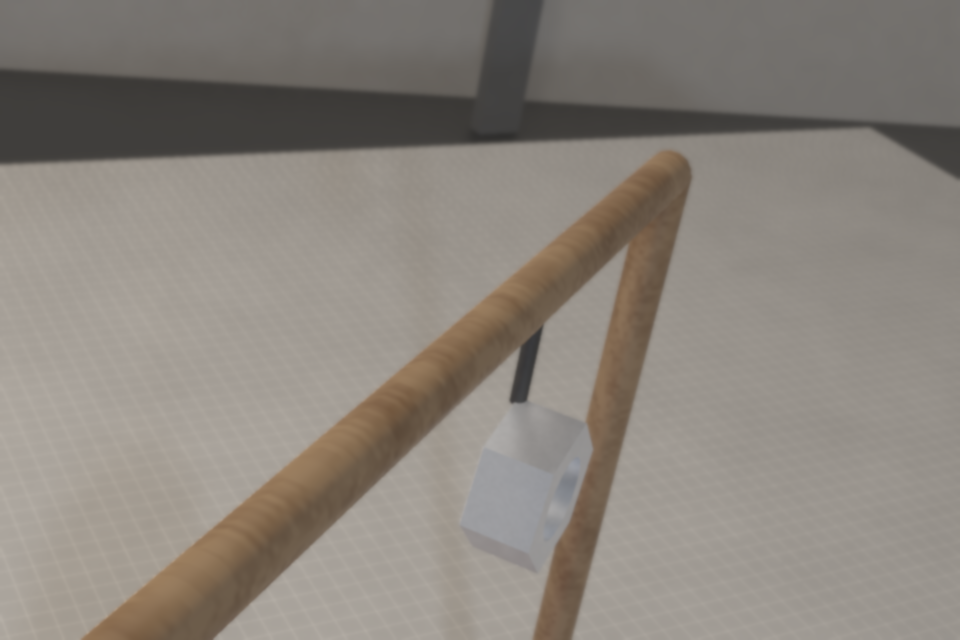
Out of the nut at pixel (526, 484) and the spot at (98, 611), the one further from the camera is the spot at (98, 611).
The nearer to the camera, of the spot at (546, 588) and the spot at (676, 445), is the spot at (546, 588).
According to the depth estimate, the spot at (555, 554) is 0.36 m from the camera.
